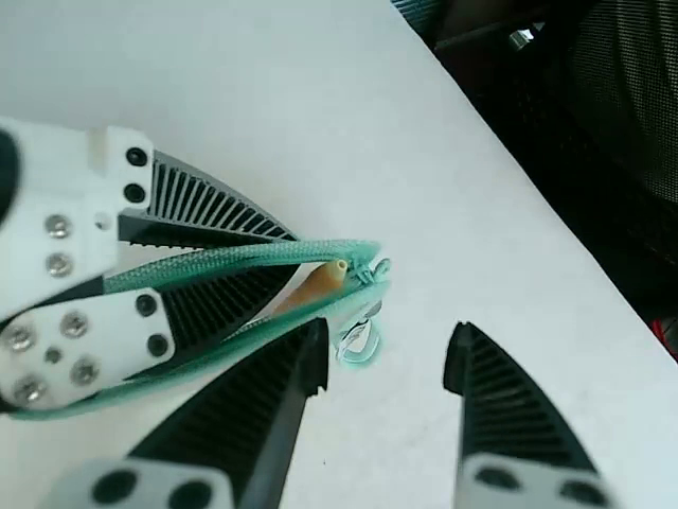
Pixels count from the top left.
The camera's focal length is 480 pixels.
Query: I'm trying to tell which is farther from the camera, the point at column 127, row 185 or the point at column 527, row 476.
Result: the point at column 127, row 185
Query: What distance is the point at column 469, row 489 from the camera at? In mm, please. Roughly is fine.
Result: ~79 millimeters
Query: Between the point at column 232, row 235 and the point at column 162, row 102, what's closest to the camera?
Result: the point at column 232, row 235
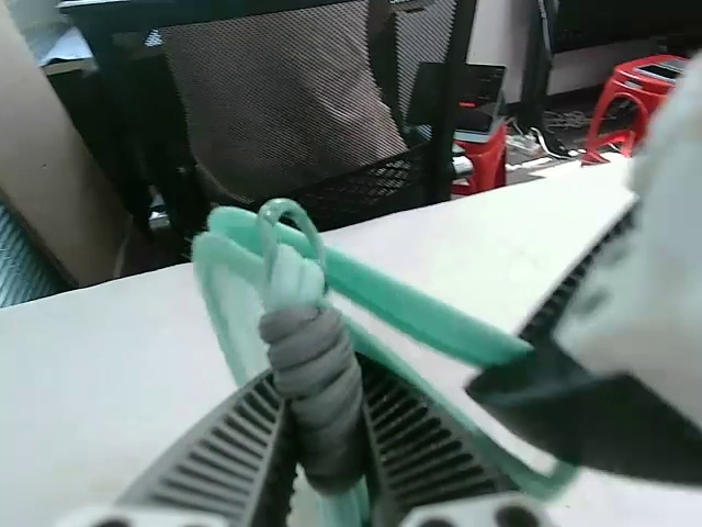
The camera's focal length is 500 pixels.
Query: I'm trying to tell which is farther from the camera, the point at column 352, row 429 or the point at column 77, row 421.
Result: the point at column 77, row 421
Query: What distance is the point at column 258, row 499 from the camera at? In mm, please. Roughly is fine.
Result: ~87 millimeters
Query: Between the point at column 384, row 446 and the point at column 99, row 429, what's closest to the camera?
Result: the point at column 384, row 446
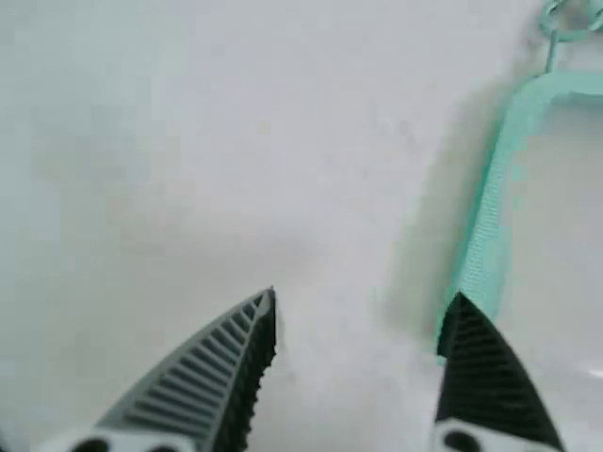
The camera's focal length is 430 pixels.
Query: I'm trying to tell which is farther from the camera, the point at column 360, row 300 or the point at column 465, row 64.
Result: the point at column 360, row 300
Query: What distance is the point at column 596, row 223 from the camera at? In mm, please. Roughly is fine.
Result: ~168 millimeters
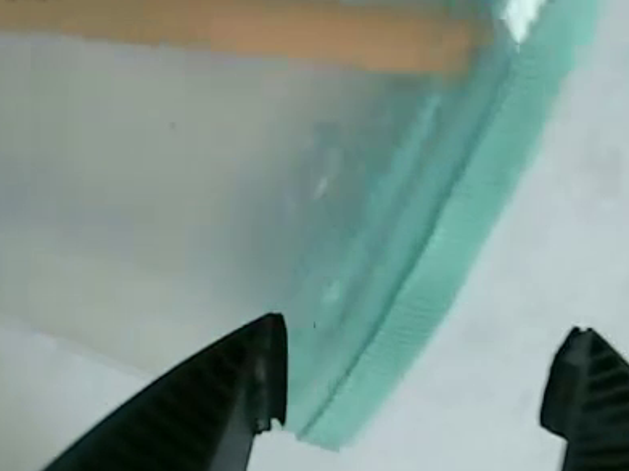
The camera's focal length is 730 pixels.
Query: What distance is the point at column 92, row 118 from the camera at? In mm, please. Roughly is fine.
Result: ~158 millimeters
